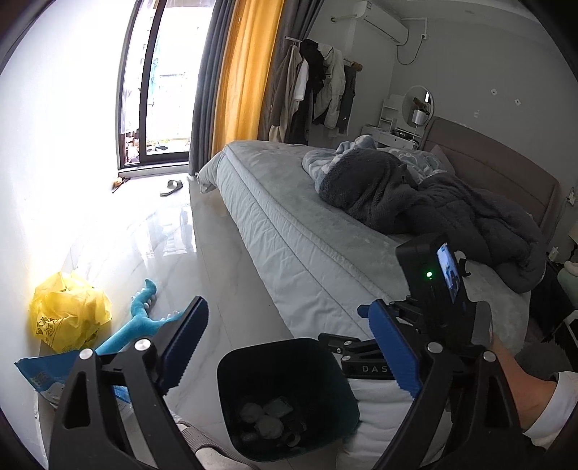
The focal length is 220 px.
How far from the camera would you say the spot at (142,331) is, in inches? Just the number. 22.2
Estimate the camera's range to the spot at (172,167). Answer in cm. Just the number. 180.6
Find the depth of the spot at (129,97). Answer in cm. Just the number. 134.6
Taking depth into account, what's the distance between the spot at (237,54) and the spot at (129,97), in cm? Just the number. 108.3
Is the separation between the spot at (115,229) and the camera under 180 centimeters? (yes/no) yes
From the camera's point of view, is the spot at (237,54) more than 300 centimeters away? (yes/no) no
